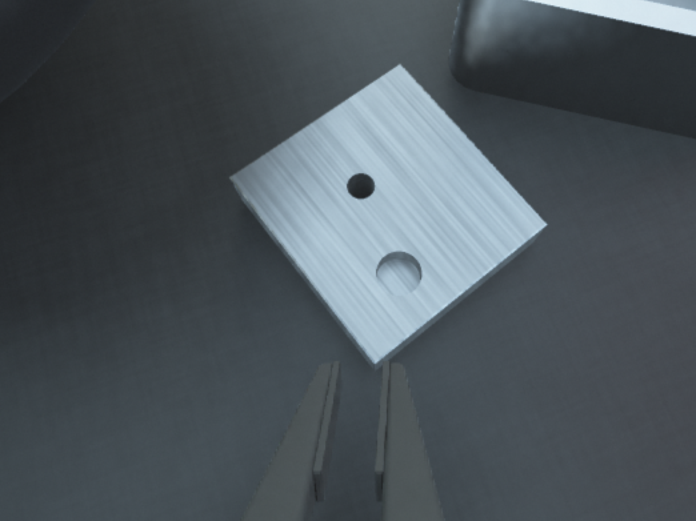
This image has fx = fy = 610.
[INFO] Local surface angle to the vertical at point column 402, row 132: 90°
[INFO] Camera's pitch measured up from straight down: 16°
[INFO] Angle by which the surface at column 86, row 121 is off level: 0°
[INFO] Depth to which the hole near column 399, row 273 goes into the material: 0.6cm
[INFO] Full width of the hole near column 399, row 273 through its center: 1.1cm
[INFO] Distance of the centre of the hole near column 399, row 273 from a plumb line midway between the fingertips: 2.9cm
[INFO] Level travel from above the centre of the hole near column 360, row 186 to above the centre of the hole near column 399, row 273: 2.5cm
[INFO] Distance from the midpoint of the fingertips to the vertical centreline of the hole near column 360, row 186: 5.1cm
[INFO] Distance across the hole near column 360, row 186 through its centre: 0.7cm
